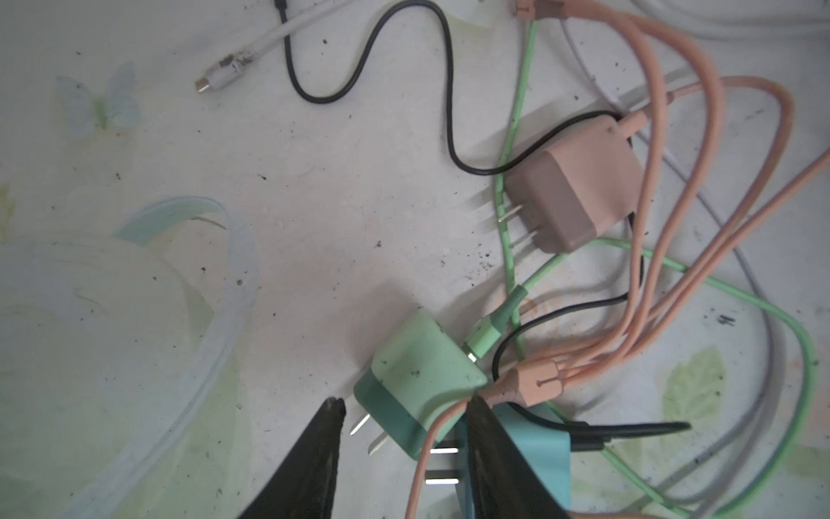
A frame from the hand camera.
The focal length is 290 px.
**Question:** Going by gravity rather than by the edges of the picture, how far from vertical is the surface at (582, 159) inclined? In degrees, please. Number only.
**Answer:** 88

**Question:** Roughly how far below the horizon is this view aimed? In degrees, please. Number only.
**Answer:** 88

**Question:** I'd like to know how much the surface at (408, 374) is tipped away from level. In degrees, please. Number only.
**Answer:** 1

